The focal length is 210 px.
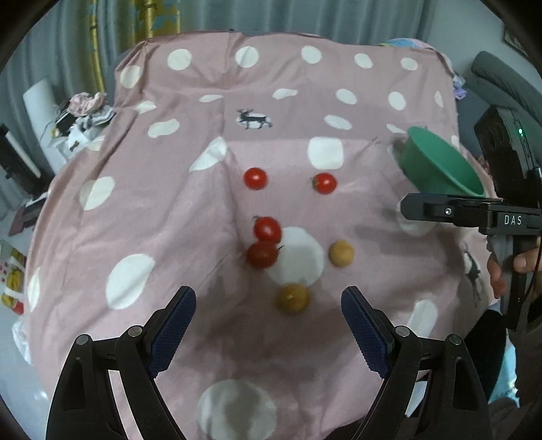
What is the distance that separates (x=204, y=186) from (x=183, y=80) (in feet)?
1.44

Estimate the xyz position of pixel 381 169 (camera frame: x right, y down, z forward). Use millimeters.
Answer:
(185, -103, 299)

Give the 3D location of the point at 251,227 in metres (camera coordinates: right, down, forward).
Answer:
(-0.020, -0.004, 0.228)

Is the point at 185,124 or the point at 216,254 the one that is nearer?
the point at 216,254

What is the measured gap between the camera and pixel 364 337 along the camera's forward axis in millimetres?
77

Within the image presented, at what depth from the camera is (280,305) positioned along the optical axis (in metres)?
0.17

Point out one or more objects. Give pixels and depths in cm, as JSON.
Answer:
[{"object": "green bowl", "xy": [437, 166], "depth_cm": 23.6}, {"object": "pink dotted cloth", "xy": [169, 210], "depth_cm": 22.8}]

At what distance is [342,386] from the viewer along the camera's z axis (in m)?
0.13

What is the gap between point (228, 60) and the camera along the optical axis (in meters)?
0.42

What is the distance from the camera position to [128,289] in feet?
0.54

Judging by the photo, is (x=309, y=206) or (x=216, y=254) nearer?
(x=216, y=254)

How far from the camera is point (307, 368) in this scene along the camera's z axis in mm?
145

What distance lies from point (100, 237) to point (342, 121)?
518 millimetres

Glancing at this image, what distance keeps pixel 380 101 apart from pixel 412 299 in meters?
0.65

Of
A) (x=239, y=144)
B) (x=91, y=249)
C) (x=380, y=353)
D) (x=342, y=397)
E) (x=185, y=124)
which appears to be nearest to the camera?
(x=380, y=353)

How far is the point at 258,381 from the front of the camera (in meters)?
0.14

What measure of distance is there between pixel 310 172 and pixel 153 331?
283 mm

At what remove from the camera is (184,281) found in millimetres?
164
